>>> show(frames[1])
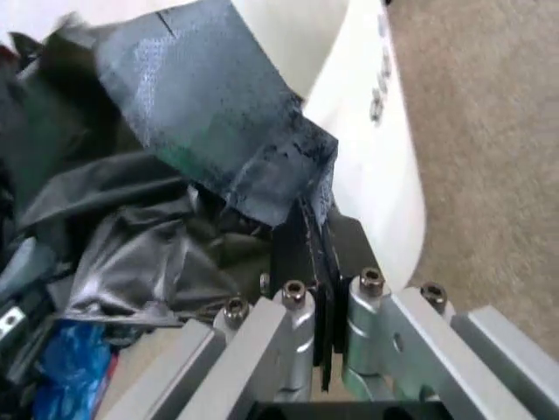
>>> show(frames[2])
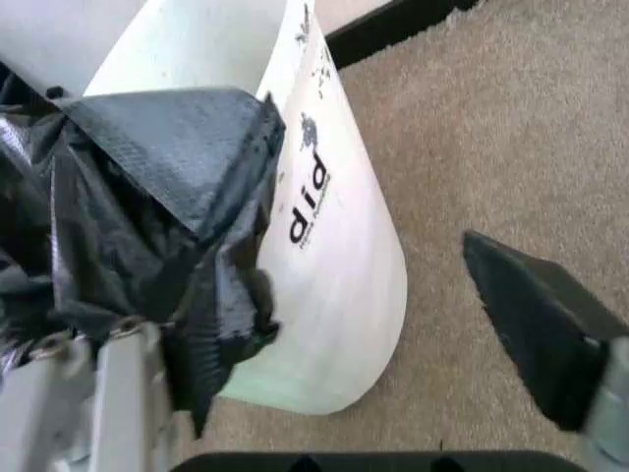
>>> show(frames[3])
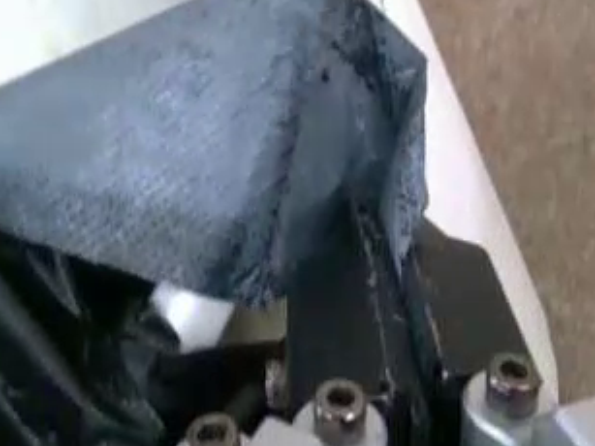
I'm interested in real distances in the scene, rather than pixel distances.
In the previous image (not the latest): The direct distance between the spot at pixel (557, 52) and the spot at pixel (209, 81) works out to 40cm.
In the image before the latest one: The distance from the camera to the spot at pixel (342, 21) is 51cm.
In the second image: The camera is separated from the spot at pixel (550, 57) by 37cm.
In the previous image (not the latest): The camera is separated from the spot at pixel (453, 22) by 46cm.
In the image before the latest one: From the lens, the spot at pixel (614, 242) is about 28cm away.
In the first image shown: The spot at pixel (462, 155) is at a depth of 35cm.
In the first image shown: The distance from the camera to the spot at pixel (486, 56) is 38cm.
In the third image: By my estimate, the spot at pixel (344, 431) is 9cm from the camera.
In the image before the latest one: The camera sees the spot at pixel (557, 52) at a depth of 37cm.
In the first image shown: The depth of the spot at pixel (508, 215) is 30cm.
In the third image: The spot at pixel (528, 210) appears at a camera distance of 38cm.
